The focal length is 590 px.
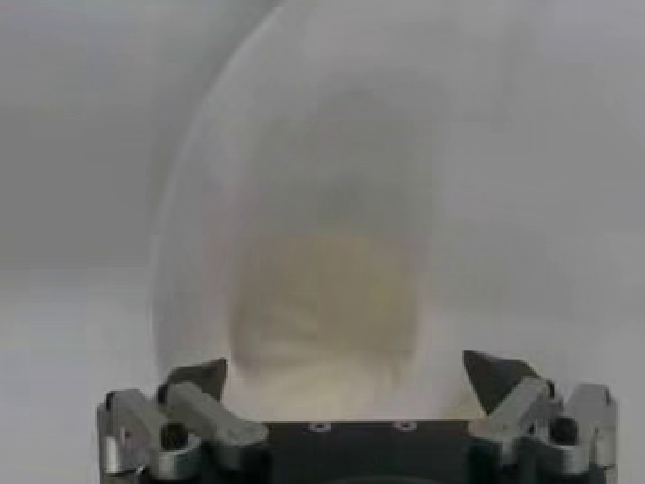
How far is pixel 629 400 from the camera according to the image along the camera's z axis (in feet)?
0.94

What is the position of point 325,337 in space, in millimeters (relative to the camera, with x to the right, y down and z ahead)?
(1, 41, 255)

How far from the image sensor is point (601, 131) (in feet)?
0.88

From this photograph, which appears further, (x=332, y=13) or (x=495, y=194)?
(x=495, y=194)

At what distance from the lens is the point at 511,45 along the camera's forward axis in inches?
10.01

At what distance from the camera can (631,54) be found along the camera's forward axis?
0.861ft

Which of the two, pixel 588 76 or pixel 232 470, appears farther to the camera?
pixel 588 76

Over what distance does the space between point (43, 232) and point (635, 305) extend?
0.875 ft

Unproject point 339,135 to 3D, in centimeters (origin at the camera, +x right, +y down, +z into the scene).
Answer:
(0.7, -4.4, 24.6)

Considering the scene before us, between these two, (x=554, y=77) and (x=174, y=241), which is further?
(x=554, y=77)

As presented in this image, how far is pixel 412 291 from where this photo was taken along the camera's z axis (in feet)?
0.86

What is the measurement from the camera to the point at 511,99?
259mm

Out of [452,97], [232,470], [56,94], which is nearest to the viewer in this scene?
[232,470]

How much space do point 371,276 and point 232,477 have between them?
12.6cm

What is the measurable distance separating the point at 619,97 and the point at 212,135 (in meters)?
0.18

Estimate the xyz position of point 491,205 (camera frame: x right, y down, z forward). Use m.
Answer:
(0.076, -0.017, 0.264)

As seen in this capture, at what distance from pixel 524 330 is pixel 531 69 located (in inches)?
4.65

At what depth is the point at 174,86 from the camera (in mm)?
236

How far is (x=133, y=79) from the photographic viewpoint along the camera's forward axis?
23.3 cm

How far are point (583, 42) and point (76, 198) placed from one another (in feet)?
0.74

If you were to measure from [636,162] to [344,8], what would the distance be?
0.15 meters

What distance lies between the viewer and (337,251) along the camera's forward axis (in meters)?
0.25

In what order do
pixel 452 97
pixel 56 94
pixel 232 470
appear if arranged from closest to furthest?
pixel 232 470 → pixel 56 94 → pixel 452 97
